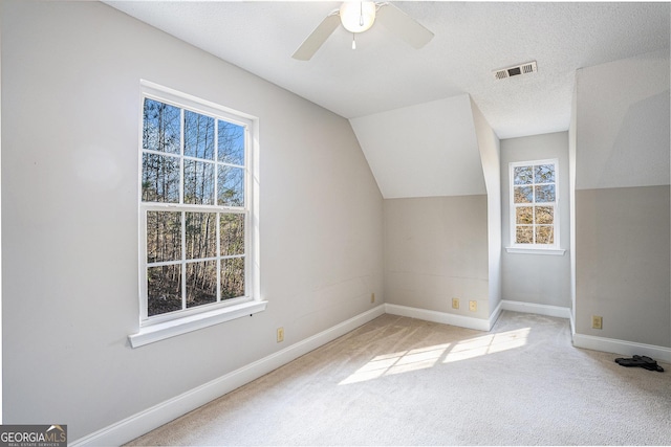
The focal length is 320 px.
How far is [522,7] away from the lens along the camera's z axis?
6.28ft

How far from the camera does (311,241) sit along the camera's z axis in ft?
10.8

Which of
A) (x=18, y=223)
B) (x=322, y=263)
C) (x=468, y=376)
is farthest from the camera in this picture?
(x=322, y=263)

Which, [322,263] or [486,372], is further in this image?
[322,263]

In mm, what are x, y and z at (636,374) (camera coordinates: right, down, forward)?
(2450, 1227, 2625)

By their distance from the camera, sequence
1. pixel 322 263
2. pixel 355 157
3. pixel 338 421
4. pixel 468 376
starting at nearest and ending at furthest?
pixel 338 421, pixel 468 376, pixel 322 263, pixel 355 157

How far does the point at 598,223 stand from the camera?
118 inches

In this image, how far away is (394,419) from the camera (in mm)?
2092

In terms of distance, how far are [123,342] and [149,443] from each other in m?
0.60

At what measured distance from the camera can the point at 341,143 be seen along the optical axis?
3.78 metres

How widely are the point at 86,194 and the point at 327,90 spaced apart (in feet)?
6.97

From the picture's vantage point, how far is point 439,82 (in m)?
2.89

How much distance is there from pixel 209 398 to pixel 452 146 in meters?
3.34

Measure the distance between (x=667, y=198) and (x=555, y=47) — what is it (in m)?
1.67

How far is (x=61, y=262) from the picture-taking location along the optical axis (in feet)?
5.51

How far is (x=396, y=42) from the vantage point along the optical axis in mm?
2246

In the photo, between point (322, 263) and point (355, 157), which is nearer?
point (322, 263)

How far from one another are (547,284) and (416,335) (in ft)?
7.18

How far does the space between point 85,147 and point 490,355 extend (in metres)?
3.57

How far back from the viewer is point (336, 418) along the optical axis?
2.11m

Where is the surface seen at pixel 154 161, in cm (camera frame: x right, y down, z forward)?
(-121, -41, 216)

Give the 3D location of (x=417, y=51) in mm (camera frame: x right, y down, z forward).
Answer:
(607, -1268, 2381)
